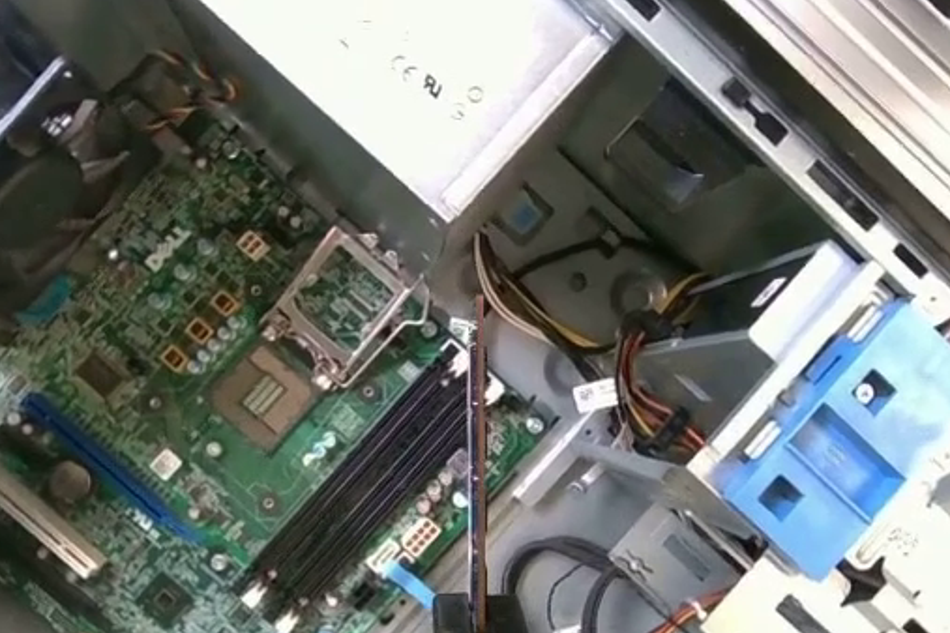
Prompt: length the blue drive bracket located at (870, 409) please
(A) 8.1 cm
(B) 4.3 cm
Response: (A) 8.1 cm

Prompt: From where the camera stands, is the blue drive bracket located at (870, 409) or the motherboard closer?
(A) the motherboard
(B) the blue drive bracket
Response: (B) the blue drive bracket

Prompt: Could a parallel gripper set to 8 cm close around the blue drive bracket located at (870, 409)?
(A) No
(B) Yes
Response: (B) Yes

